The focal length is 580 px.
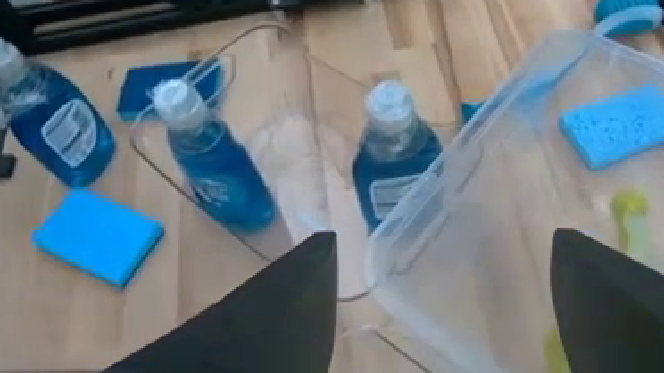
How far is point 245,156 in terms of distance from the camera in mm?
471

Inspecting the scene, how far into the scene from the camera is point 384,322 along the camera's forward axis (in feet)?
1.551

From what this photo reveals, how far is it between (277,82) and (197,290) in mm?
238

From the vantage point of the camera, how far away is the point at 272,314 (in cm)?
7.3

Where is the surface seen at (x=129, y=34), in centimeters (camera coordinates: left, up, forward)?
(23.9, 18.2, 71.2)

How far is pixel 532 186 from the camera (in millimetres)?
513

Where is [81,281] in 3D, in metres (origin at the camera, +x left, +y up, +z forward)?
(0.220, -0.083, 0.544)

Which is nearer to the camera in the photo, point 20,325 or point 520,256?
point 520,256

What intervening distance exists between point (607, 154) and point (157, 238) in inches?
16.40

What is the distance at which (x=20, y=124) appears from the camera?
0.523m

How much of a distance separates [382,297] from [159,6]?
1.772 feet

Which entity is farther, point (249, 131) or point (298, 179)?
point (249, 131)

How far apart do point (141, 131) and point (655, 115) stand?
0.515m

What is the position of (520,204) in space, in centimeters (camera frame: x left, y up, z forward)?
(-16.9, -1.6, 50.6)

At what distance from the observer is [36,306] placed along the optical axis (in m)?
0.539

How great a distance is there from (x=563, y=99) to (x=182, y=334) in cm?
55.9

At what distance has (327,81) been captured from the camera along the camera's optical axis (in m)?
0.623

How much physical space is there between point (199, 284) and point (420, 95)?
281mm

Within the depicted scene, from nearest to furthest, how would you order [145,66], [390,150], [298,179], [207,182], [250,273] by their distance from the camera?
1. [390,150]
2. [207,182]
3. [250,273]
4. [298,179]
5. [145,66]

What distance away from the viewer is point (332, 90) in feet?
2.018

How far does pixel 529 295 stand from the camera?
46.1cm

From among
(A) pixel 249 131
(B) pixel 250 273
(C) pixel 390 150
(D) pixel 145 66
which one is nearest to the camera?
(C) pixel 390 150
